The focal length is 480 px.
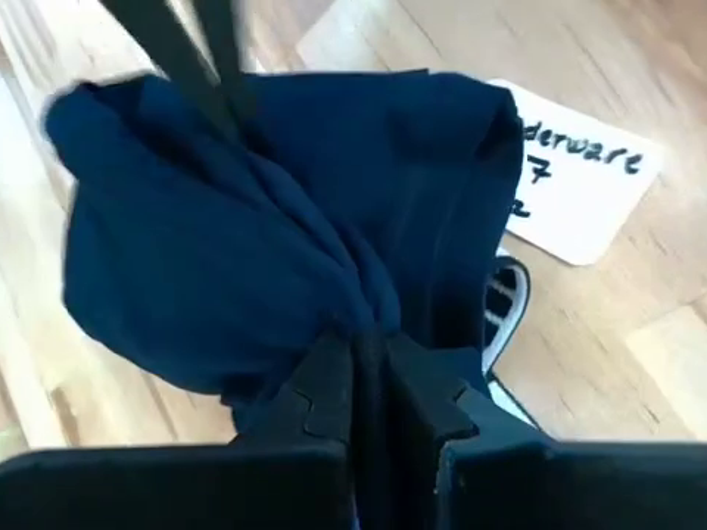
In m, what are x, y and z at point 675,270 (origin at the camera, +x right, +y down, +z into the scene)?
(0.079, 0.001, 0.123)

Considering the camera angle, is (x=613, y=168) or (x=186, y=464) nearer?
(x=186, y=464)

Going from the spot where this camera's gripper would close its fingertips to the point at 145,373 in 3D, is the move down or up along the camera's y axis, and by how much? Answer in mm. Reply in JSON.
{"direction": "down", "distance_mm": 33}

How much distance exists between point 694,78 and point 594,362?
0.243ft

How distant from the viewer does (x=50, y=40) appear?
0.806 ft

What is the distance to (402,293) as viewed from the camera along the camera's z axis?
0.13 m

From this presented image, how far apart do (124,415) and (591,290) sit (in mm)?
215

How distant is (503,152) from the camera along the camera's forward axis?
0.428 feet

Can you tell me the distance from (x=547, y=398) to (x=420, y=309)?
0.05m

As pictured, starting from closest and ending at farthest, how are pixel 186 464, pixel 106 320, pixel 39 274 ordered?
pixel 186 464 → pixel 106 320 → pixel 39 274

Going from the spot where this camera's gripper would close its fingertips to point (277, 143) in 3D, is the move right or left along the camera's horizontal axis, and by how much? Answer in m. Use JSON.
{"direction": "left", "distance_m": 0.024}

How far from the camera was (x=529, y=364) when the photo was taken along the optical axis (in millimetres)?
141

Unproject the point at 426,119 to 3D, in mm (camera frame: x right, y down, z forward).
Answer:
(19, -39, 129)

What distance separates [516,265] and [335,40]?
9.7 centimetres

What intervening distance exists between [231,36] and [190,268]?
6.1 centimetres

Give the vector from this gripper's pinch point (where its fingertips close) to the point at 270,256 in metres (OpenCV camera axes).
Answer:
(-0.024, -0.021, 0.010)

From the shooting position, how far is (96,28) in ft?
0.74

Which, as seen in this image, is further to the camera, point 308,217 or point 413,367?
point 308,217

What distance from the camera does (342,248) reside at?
0.12 meters

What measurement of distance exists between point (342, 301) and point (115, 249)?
7.9cm

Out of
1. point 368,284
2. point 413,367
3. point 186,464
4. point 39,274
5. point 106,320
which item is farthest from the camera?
point 39,274

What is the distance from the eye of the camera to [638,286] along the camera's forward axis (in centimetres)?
12.7

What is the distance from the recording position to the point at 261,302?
0.12 metres

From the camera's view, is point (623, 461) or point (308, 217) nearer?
point (623, 461)

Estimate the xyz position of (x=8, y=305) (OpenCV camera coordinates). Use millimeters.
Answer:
(-215, 25, 282)

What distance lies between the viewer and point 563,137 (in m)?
0.13

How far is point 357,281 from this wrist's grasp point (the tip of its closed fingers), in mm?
16
